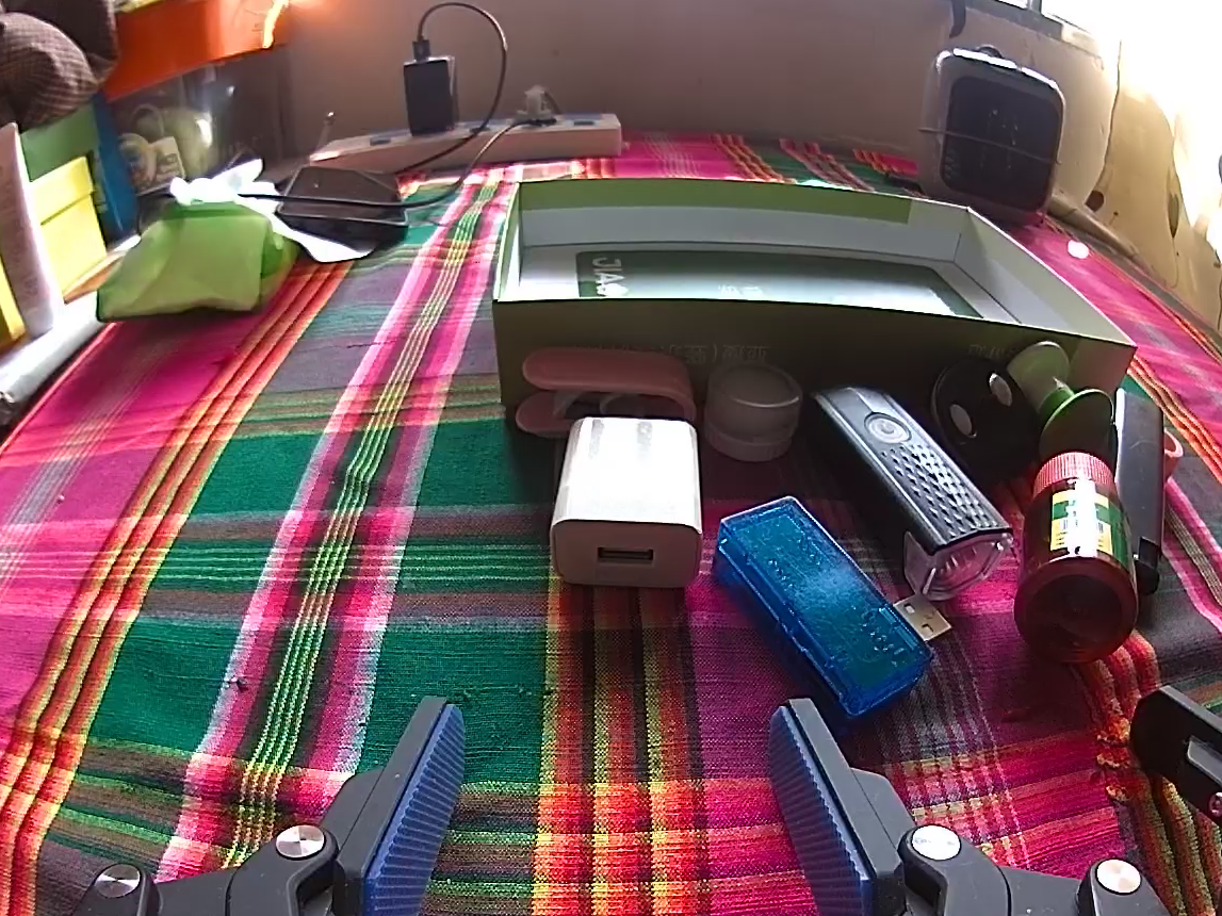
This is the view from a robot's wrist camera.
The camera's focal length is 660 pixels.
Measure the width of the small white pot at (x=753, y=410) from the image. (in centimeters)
2.7 centimeters

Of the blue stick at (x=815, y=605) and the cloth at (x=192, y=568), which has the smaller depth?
The blue stick

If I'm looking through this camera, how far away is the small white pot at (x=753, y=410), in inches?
6.9 inches

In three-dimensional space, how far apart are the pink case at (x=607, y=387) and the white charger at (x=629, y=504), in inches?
1.8 inches

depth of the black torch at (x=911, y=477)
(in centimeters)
14.7 centimeters

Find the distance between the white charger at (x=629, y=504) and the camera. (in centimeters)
14.2 centimeters

